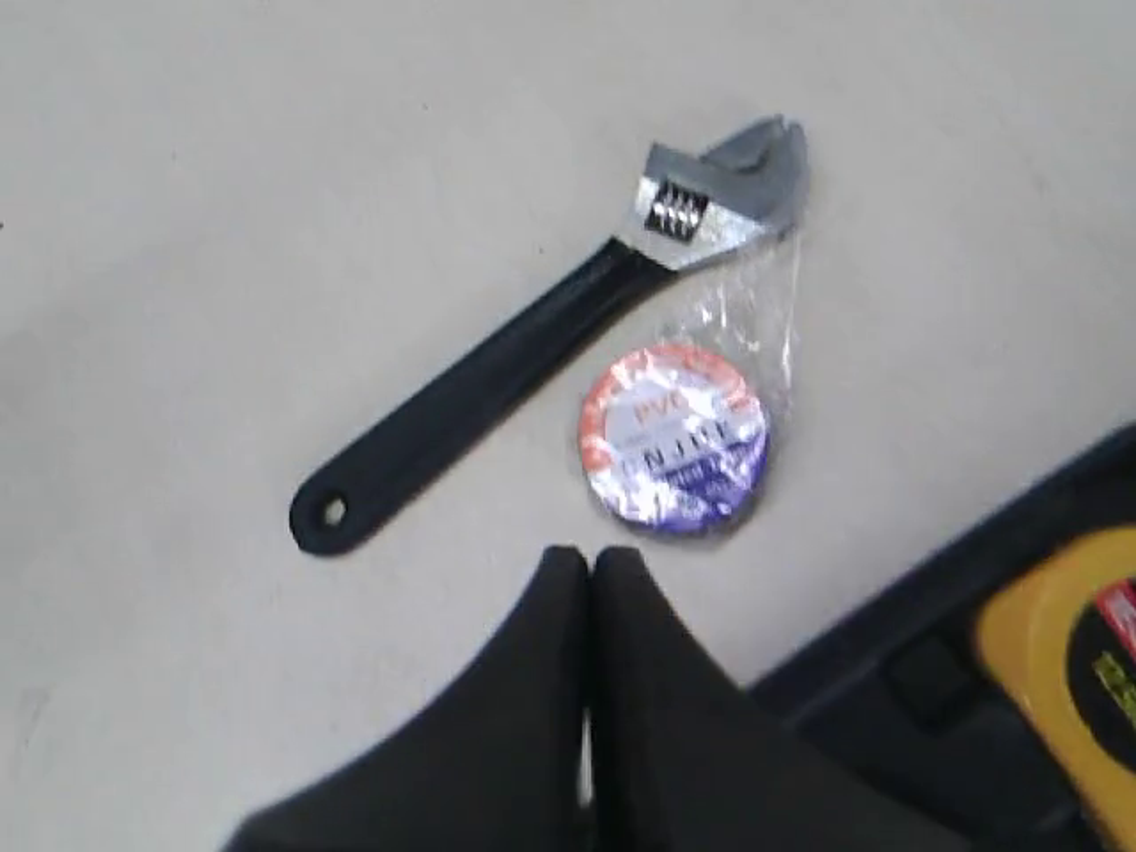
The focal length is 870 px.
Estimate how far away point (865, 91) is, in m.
0.266
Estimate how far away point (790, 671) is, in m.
0.201
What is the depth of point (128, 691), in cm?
25.2
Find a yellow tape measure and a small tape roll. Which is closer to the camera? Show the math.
Yellow tape measure: pixel (1055, 638), depth: about 19.1 cm
Small tape roll: pixel (671, 421), depth: about 22.7 cm
Depths: 19.1 < 22.7
Answer: yellow tape measure
